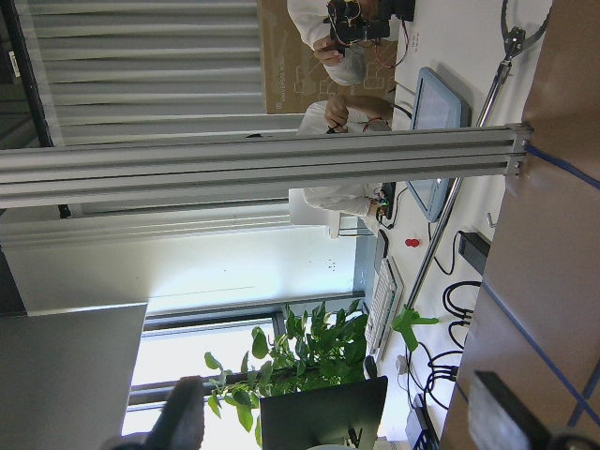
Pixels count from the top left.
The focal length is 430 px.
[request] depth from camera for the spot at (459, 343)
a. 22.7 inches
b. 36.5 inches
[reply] b. 36.5 inches
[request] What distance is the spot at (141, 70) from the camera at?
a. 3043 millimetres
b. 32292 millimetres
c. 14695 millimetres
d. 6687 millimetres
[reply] a. 3043 millimetres
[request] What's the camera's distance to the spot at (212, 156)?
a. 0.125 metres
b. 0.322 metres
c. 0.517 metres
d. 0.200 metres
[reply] c. 0.517 metres
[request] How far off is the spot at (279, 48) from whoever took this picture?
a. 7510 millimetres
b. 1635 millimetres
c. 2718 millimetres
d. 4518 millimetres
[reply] c. 2718 millimetres
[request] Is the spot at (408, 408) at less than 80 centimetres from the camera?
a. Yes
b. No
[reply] b. No
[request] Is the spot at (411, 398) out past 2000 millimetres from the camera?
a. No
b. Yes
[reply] a. No
